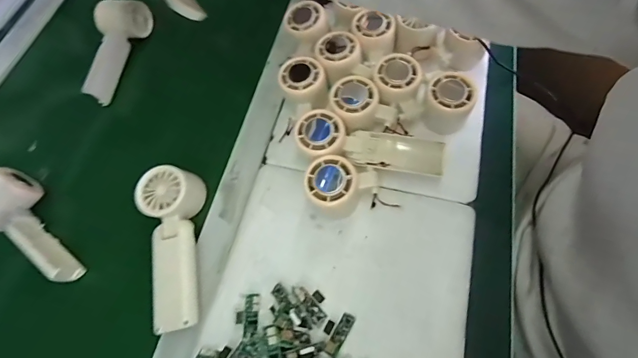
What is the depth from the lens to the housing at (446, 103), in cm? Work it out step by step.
Edges: (449, 71), (449, 134)
Real span across the view ≈ 7.4 cm
Apparent span = 134 - 71 = 63 px
Focal length ≈ 360 px
Depth = focal length * real span / apparent span = 360 * 7.4 / 63 = 42.3 cm
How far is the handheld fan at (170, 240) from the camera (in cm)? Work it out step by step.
Edges: (170, 164), (170, 332)
Real span across the view ≈ 17.7 cm
Apparent span = 332 - 164 = 168 px
Depth = focal length * real span / apparent span = 360 * 17.7 / 168 = 37.9 cm
